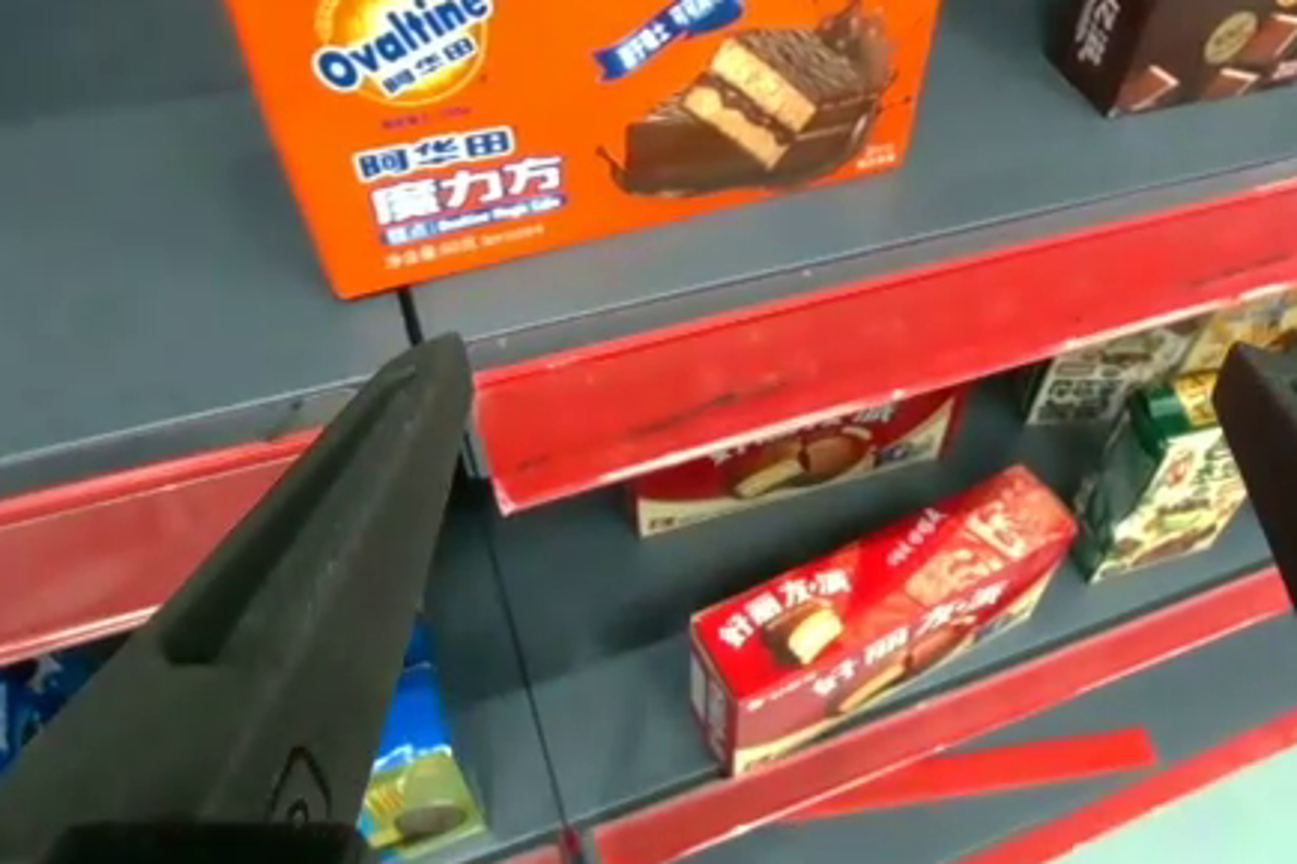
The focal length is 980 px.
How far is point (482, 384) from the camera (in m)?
0.24
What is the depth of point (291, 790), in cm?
7.5
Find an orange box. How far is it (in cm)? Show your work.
Location: (578, 52)
Edge pixels: (252, 79), (921, 79)
Span in the image = 921 - 252 = 669 px
Physical span ≈ 16.8 cm
Distance from the camera = focal length * physical span / span in the image = 980 * 16.8 / 669 = 24.6 cm
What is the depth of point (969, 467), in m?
0.72
